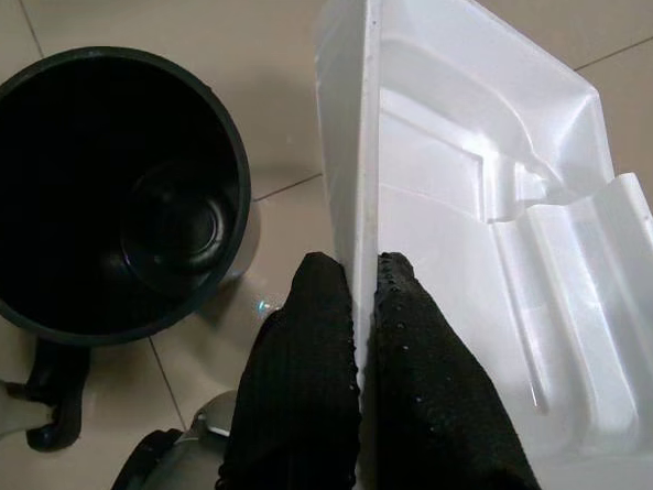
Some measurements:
### What's the depth to the surface at (151, 445)?
10.8 inches

### Of the surface at (563, 337) and the surface at (170, 66), which is a longer way from the camera?
the surface at (170, 66)

### What is the distance between the camera and the surface at (535, 298)?
7.2 inches

### Tell me which of the surface at (185, 260) and the surface at (45, 65) sits nearer to the lens.
the surface at (45, 65)

### How far apart are the surface at (563, 337) and the surface at (185, 260) in real space, point to point?
21.5 inches

### How far off is the surface at (17, 75) from whoever took this picture?
14.2 inches

### Between the surface at (17, 75) and the surface at (151, 445), how far is it?
12.5 inches

